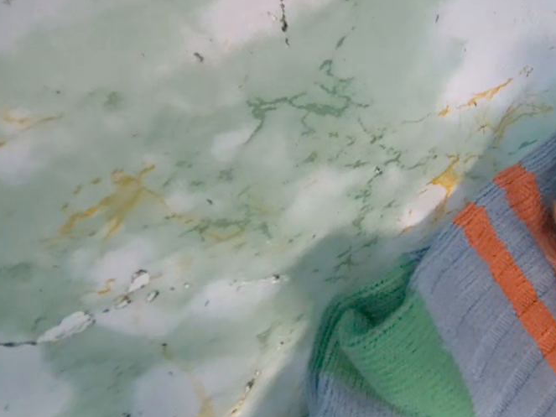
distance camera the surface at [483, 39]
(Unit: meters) The depth is 0.168 meters.
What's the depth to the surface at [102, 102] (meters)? I'd say 0.142 meters.
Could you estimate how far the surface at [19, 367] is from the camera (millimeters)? Its depth is about 134 millimeters.
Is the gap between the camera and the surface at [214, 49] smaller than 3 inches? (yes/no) no
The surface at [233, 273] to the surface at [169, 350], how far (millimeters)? Best guess: 23 millimeters.
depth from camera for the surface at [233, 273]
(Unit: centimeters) It's roughly 14.6 centimeters from the lens.
